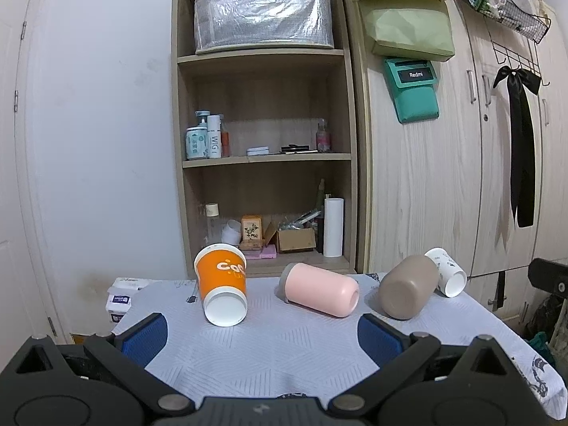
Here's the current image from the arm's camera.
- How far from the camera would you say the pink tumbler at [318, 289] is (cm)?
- 40.6 centimeters
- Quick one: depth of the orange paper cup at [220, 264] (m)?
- 0.439 meters
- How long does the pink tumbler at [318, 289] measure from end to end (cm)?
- 11.9 centimeters
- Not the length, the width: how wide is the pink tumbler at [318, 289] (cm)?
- 5.8 centimeters
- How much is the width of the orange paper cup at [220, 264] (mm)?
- 67 millimeters
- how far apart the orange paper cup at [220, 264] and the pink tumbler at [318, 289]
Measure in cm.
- 14.7 centimeters
